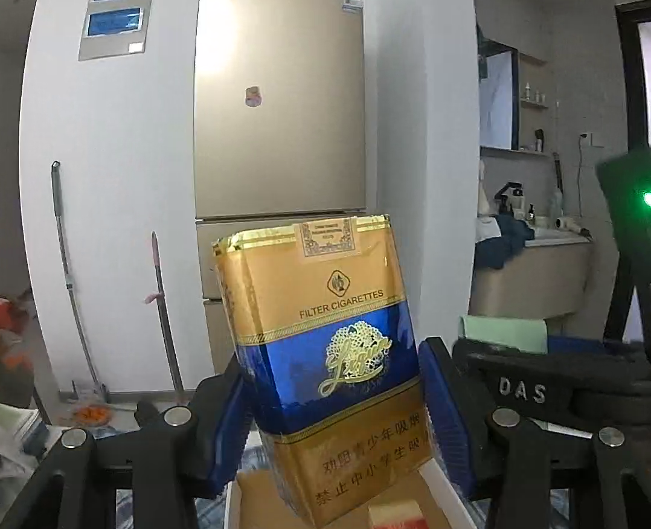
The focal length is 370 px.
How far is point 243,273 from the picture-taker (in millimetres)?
88

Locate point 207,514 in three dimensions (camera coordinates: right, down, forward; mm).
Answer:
(-138, 287, 341)

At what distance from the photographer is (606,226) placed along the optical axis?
1620 mm

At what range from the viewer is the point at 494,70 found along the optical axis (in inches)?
70.16

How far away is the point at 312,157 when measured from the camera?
42.52 inches

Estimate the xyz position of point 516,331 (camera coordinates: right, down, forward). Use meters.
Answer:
(0.124, 0.045, 0.218)

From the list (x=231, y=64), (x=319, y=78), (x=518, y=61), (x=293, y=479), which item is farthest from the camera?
(x=518, y=61)

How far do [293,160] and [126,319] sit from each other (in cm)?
111.0

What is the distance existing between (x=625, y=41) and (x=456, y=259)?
5.300 ft

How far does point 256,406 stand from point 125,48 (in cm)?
173.3

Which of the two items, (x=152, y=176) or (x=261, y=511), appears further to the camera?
(x=152, y=176)

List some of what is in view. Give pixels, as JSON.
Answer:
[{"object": "shallow cardboard box", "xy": [457, 500]}]

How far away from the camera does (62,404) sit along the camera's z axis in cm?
147.3

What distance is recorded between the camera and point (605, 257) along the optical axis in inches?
64.59

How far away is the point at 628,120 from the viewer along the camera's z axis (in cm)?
136.7

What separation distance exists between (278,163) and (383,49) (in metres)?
0.897

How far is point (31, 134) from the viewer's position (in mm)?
1216

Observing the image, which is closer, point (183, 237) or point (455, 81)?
point (455, 81)
